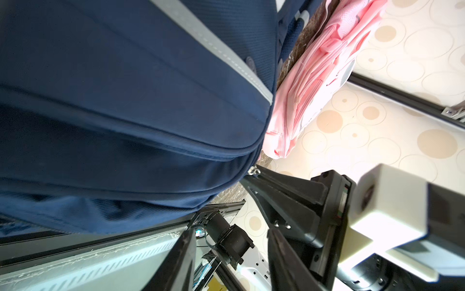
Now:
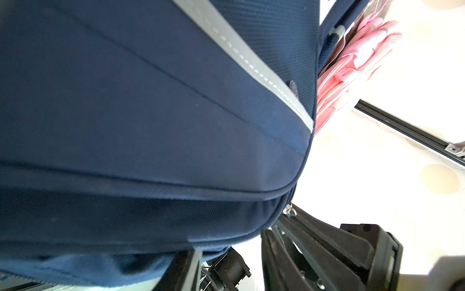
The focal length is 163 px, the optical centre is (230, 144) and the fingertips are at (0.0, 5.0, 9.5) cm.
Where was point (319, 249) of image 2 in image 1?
[282, 196]
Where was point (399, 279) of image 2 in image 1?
[349, 208]
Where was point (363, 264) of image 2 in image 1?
[318, 201]
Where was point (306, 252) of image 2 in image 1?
[271, 201]
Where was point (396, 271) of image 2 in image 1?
[348, 203]
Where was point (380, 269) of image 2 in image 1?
[334, 203]
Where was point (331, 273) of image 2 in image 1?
[292, 212]
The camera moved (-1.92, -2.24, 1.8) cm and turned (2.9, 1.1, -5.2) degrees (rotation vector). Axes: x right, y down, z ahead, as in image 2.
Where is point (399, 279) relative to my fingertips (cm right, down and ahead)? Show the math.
In image 1: (349, 208)
Lens distortion: small, but non-square pixels can throw off triangulation
Estimated depth ≈ 11.1 cm
Right of the camera ≈ 11.5 cm
Down from the camera ≈ 8.6 cm
Offset = (right, down, depth) − fingertips = (11.5, 8.6, 11.1) − (0.0, 5.0, 9.5) = (11.5, 3.6, 1.6) cm
Between the fingers? no
